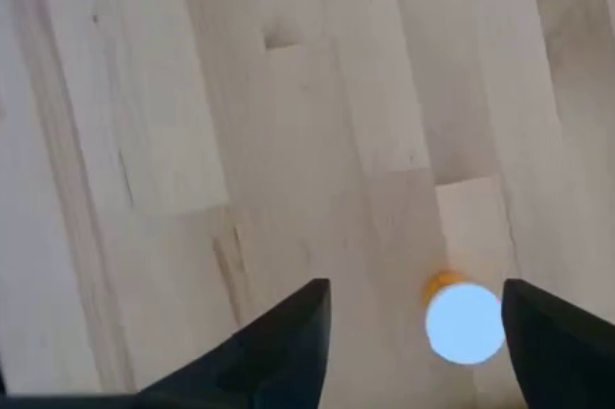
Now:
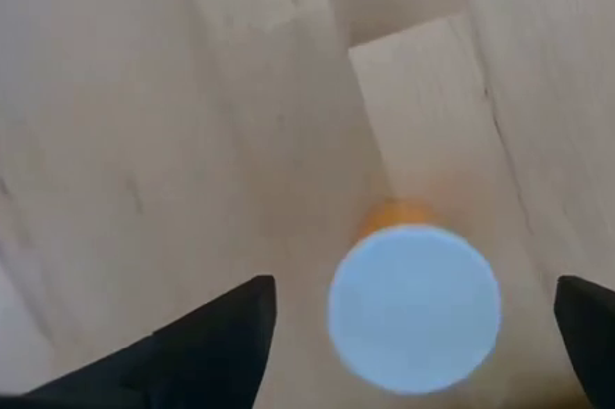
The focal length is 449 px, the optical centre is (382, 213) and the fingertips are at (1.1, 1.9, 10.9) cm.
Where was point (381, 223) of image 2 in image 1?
[446, 282]
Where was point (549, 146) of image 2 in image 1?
[538, 250]
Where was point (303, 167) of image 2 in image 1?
[401, 247]
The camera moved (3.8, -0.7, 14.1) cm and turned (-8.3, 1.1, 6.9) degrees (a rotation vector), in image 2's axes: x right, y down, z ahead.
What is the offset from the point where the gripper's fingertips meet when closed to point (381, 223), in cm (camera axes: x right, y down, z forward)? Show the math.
Same point in image 1: (446, 282)
Lens distortion: small
Without the rotation = (446, 282) rotated by (8.3, -1.1, -6.9) degrees = (440, 209)
Shift in x = 440 - 381 = 59 px
Pixels from centre = 440 - 382 = 58 px
Depth = (focal length * move right - pixels from centre * move ahead) / shift = (449 * 3.8 - 58 * 14.1) / 59 = (1706.2 - 817.8) / 59 = 888.4 / 59 = 15.1 cm
Right of the camera = (x - centre x) * depth / focal length = (381 - 382) * 15.1 / 449 = 0.0 cm
Down from the camera = (y - centre y) * depth / focal length = (223 - 213) * 15.1 / 449 = 0.3 cm
From the fingertips = (right, down, depth) - fingertips = (0.0, 0.3, 15.1) - (1.1, 1.9, 10.9) = (-1.1, -1.6, 4.2) cm
Between the fingers? no
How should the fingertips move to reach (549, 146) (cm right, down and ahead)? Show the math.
Same point in image 1: (538, 250)
Lens distortion: small
Without the rotation = (538, 250) rotated by (8.3, -1.1, -6.9) degrees = (528, 167)
Shift in x = 528 - 549 = -21 px
Pixels from centre = 528 - 382 = 146 px
Depth = (focal length * move right - pixels from centre * move ahead) / shift = (449 * 3.8 - 146 * 14.1) / (-21) = (1706.2 - 2058.6) / (-21) = -352.4 / (-21) = 16.8 cm
Right of the camera = (x - centre x) * depth / focal length = (549 - 382) * 16.8 / 449 = 6.2 cm
Down from the camera = (y - centre y) * depth / focal length = (146 - 213) * 16.8 / 449 = -2.5 cm
From the fingertips = (right, down, depth) - fingertips = (6.2, -2.5, 16.8) - (1.1, 1.9, 10.9) = (5.1, -4.4, 5.9) cm
Between the fingers? no
